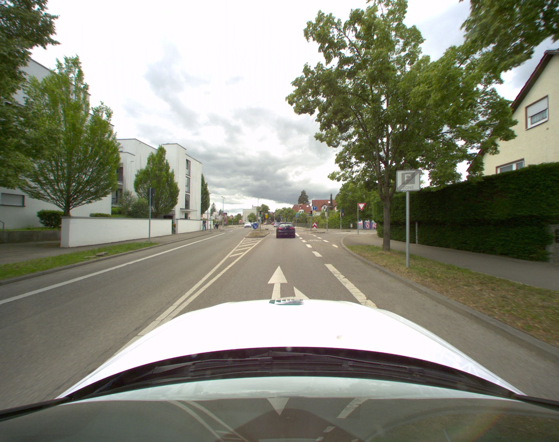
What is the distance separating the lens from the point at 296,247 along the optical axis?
11880 millimetres

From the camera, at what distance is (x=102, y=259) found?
856 cm

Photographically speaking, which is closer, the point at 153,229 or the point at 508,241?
the point at 508,241

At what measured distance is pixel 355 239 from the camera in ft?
51.3

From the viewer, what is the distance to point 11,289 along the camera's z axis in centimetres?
490

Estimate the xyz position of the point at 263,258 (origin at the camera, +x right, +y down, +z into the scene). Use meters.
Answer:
(-0.83, 1.55, 8.50)

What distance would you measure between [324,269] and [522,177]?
22.4 feet

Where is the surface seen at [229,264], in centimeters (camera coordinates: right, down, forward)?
(-189, 156, 738)

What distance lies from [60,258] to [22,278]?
288 centimetres

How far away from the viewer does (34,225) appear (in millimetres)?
14012

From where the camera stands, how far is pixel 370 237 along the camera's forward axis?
16.3 meters

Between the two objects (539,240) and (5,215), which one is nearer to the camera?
(539,240)

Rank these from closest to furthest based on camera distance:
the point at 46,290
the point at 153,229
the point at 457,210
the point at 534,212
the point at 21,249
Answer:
the point at 46,290, the point at 534,212, the point at 457,210, the point at 21,249, the point at 153,229

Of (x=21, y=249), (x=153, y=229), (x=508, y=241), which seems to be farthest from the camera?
(x=153, y=229)

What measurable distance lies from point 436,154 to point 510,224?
396 cm

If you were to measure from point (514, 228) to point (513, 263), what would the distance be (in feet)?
5.21

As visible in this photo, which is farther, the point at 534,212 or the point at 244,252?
the point at 244,252

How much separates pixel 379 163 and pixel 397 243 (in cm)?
597

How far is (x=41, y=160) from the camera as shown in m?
5.73

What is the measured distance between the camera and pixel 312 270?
6391 millimetres

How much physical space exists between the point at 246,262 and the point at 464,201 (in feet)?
29.7

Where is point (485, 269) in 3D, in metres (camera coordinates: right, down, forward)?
(5.51, 1.35, 5.72)

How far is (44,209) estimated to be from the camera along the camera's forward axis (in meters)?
14.5
